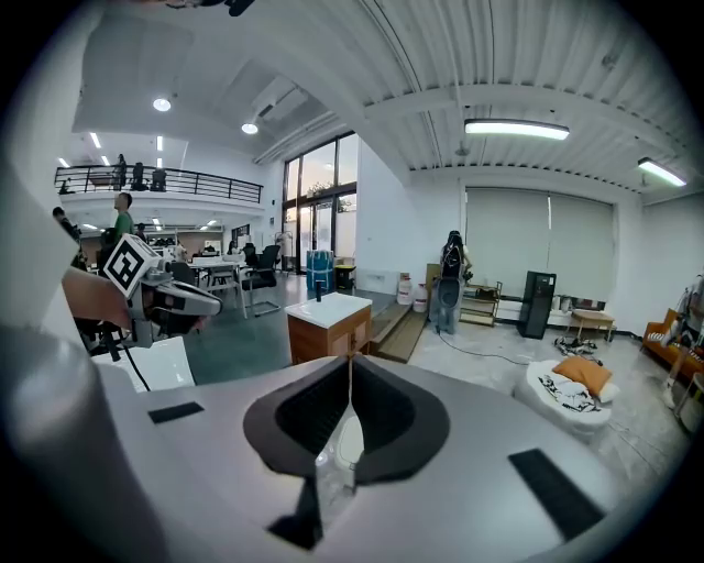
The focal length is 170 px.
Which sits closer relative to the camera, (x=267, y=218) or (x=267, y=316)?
(x=267, y=316)

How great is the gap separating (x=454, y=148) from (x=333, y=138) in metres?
4.132

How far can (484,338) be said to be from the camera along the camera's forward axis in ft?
6.787

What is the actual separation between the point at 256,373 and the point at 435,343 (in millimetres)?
2099

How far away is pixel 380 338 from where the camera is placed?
188.9 centimetres

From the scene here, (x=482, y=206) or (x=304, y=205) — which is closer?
(x=482, y=206)

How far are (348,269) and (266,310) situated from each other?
6.639 feet

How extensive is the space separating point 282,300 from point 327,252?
1.387 meters

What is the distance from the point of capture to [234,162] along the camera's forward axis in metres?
4.933

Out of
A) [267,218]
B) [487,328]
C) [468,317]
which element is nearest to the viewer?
[487,328]

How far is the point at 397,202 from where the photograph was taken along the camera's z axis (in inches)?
133.97

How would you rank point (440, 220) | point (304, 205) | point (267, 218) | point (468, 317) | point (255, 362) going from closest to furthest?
point (255, 362) → point (468, 317) → point (440, 220) → point (304, 205) → point (267, 218)

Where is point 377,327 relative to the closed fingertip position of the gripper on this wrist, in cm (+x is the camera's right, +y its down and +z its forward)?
(33.4, 61.2, 206.6)

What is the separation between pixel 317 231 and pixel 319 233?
0.125 m

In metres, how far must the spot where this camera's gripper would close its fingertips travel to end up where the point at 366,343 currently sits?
1.470

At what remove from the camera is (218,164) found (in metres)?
4.435

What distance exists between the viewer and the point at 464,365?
5.024 ft

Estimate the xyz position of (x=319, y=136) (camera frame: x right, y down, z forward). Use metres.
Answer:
(-1.070, -4.439, 4.244)

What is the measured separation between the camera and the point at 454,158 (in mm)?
2369

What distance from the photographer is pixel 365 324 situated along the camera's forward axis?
1.366 m

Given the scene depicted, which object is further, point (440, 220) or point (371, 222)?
point (371, 222)

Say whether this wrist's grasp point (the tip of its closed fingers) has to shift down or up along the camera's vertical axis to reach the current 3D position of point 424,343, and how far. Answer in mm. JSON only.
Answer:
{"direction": "down", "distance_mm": 839}

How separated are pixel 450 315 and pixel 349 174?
14.469 ft

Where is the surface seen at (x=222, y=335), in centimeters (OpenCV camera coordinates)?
(-143.3, 63.8, 148.9)

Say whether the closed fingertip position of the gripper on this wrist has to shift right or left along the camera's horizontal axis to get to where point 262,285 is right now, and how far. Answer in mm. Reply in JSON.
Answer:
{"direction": "left", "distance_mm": 1249}

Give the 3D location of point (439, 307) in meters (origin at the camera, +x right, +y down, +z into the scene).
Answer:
(1.461, 0.503, 2.623)

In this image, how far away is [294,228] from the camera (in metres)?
5.768
